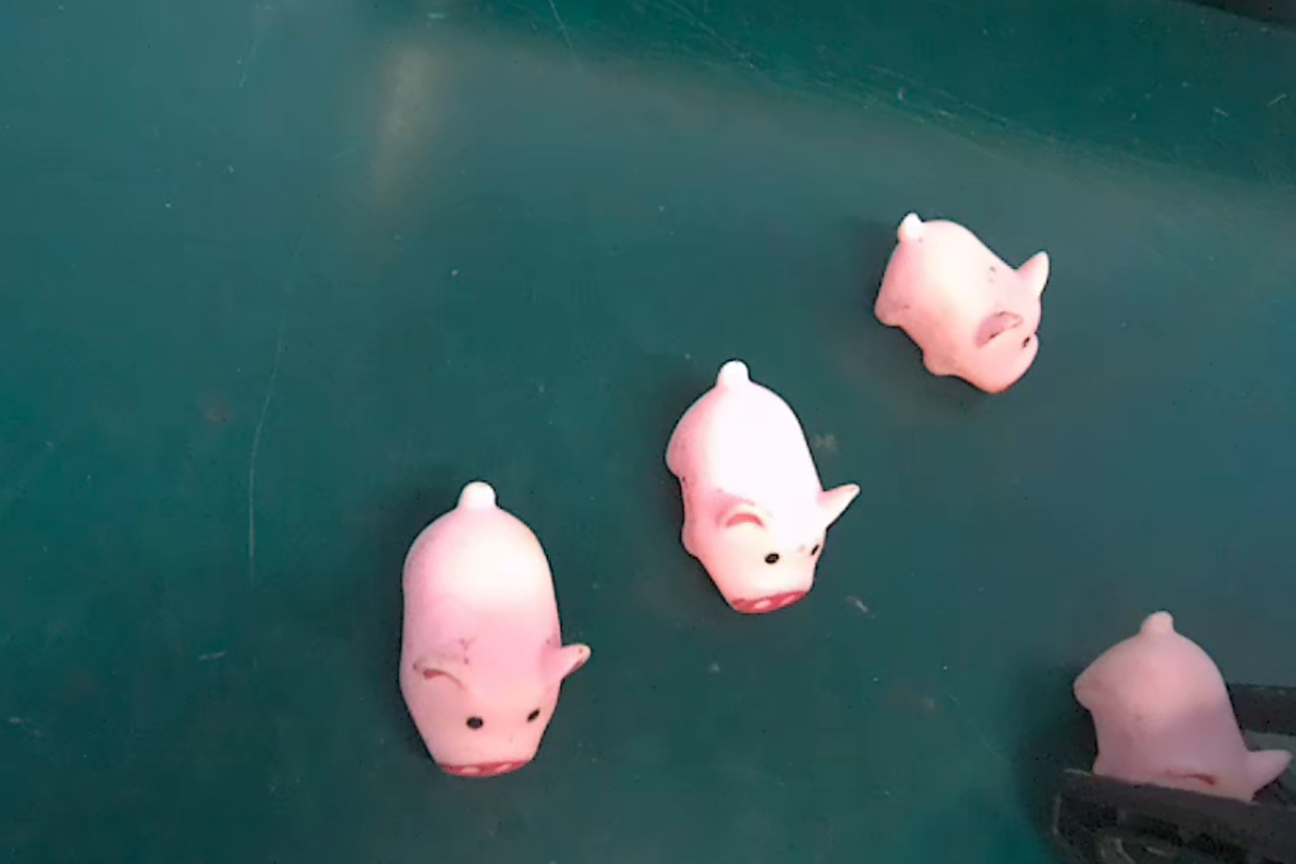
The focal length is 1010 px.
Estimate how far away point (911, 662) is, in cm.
24.1
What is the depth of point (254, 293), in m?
0.225
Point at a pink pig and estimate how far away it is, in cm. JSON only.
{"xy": [487, 660], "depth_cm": 18.3}
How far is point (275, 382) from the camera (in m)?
0.218
